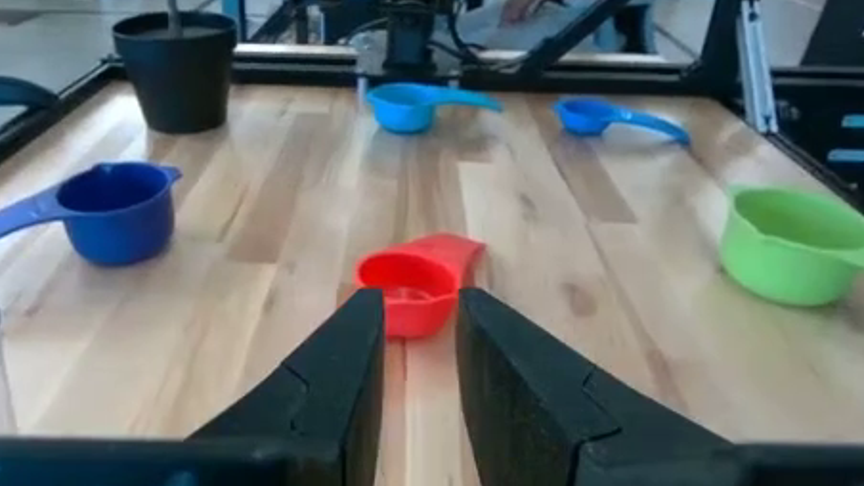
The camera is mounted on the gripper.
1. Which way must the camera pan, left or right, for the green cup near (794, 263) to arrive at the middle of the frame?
Right.
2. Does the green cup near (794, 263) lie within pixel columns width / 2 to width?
Yes.
